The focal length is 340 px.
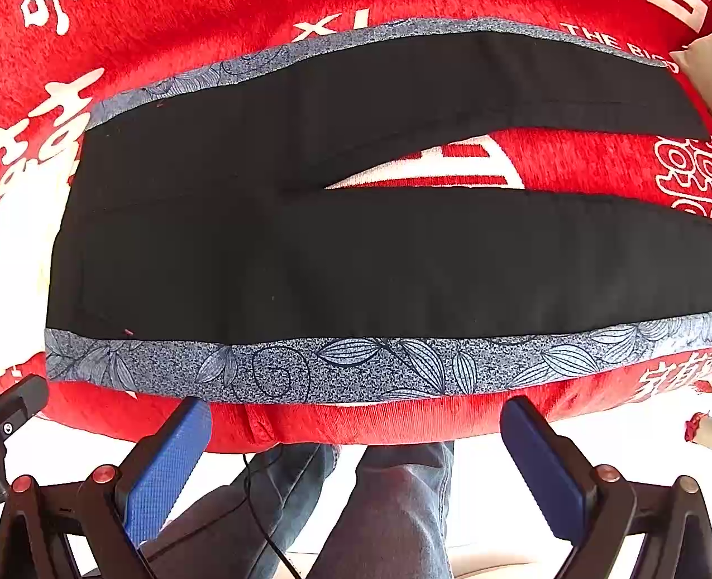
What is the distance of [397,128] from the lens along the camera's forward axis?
258 mm

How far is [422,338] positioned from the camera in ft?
0.750

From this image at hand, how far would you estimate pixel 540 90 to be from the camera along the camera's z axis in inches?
9.60

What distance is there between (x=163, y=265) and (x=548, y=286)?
0.301m

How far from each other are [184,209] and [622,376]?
1.378 ft

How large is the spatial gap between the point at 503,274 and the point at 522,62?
0.221 metres

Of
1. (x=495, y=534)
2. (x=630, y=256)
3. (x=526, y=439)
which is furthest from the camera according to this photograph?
(x=495, y=534)

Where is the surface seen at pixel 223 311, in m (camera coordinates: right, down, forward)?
(-0.101, 0.016, 0.250)

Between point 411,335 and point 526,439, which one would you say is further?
point 411,335

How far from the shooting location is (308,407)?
0.892 feet

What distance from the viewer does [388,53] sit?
0.896ft

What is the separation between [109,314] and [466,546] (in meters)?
0.897

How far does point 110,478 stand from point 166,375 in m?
0.223

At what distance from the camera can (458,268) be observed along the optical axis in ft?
0.720

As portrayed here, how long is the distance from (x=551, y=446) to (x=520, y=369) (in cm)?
16.5

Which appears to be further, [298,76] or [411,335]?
[298,76]

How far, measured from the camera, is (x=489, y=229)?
21.9 cm

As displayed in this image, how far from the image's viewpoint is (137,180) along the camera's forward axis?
0.274 m

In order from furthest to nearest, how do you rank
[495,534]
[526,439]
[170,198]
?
[495,534] > [170,198] > [526,439]

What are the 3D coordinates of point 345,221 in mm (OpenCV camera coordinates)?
(-7, -44, 219)

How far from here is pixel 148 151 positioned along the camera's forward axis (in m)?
0.279

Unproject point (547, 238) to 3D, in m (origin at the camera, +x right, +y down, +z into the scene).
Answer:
(0.136, -0.037, 0.217)
